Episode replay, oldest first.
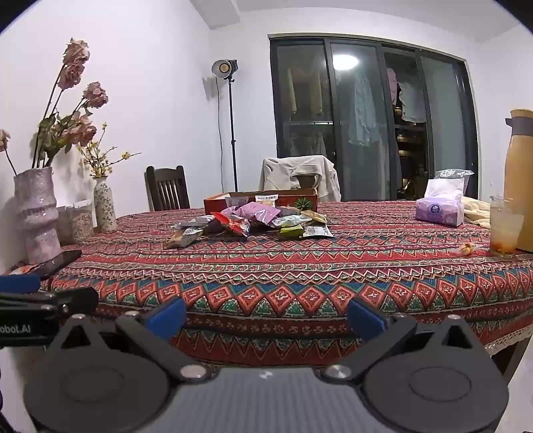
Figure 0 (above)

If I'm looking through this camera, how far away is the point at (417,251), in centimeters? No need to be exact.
38 centimetres.
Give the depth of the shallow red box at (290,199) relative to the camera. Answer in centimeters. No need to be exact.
67 centimetres.
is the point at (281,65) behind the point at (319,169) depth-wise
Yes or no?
Yes.
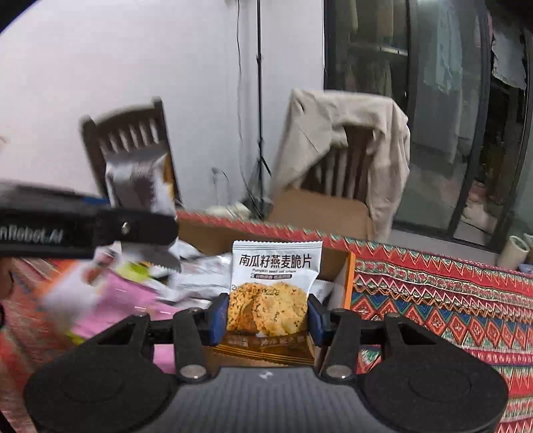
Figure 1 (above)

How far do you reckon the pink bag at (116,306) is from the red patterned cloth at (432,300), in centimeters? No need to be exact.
41 centimetres.
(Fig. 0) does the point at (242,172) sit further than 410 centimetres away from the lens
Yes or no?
No.
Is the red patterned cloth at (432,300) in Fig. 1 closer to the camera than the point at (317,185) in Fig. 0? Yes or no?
Yes.
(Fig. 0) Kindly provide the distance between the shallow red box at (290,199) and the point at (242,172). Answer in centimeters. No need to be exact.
162 centimetres.
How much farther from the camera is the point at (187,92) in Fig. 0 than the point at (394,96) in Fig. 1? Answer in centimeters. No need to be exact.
21 centimetres.
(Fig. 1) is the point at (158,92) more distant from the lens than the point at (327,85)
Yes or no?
No.
